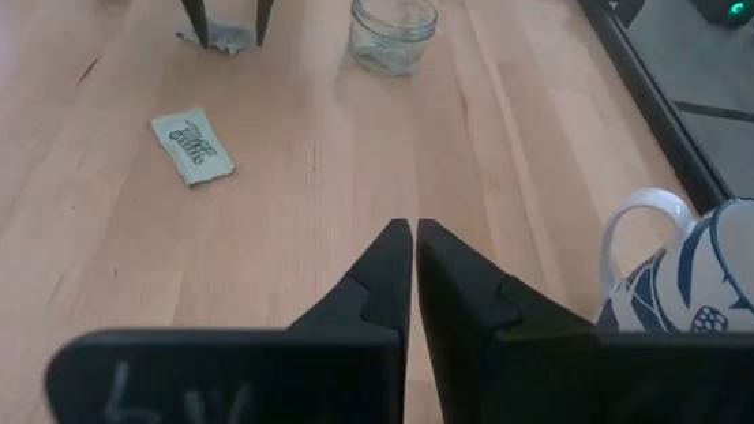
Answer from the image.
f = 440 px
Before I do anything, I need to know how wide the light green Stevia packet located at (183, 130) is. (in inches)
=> 1.2 inches
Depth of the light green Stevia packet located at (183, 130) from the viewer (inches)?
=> 11.7 inches
